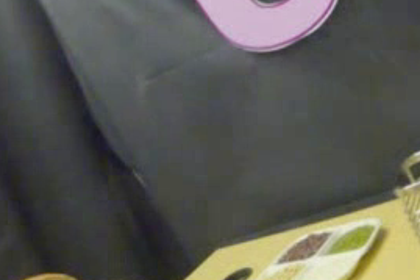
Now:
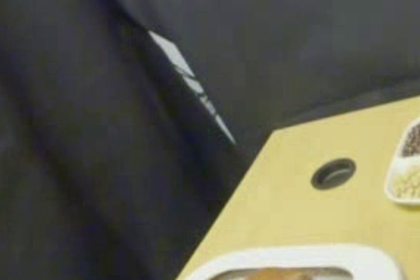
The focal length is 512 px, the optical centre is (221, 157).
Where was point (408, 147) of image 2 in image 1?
[282, 258]
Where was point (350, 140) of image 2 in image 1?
[256, 254]
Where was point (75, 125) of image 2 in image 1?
[63, 232]
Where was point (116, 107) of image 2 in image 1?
[96, 220]
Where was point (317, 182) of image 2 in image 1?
out of view
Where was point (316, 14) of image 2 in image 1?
[249, 155]
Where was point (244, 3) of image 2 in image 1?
[197, 145]
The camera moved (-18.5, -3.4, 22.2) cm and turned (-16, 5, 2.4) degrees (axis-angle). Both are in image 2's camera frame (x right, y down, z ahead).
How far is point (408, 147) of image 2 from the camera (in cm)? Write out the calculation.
Same point in image 1: (282, 258)
Lens distortion: too large to triangulate
Depth: about 56.5 cm
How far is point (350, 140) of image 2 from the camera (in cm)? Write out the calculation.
Same point in image 1: (256, 254)
Lens distortion: too large to triangulate
Depth: about 69.8 cm
